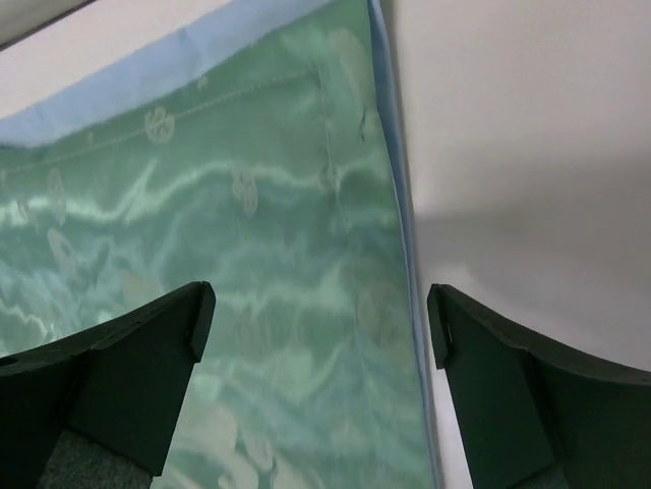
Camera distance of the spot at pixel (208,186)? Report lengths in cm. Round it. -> Roughly 24 cm.
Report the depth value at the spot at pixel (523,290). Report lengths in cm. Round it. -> The spot at pixel (523,290) sits about 16 cm away.
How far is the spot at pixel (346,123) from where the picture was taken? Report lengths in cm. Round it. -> 19 cm.
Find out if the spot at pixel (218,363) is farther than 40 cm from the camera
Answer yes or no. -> no
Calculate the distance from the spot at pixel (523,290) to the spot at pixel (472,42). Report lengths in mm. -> The distance is about 104 mm.
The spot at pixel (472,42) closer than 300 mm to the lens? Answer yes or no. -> yes
